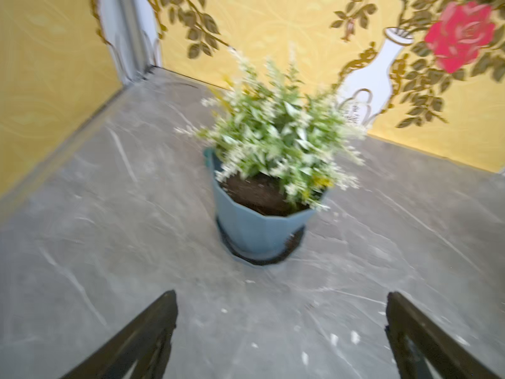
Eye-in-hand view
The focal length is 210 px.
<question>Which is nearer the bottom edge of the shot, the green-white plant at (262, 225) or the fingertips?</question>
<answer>The fingertips are closer to the bottom edge than the green-white plant at (262, 225).</answer>
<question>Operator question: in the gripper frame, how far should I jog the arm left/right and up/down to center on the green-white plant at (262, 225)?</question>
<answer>To line the gripper up with the green-white plant at (262, 225) in its own frame, it should move 15 mm to the left and 37 mm down.</answer>
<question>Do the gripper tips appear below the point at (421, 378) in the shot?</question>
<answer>No.</answer>
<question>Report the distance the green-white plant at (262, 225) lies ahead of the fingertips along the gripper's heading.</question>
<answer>Measured along the approach axis, the fingertips are short of the green-white plant at (262, 225) by 102 mm.</answer>
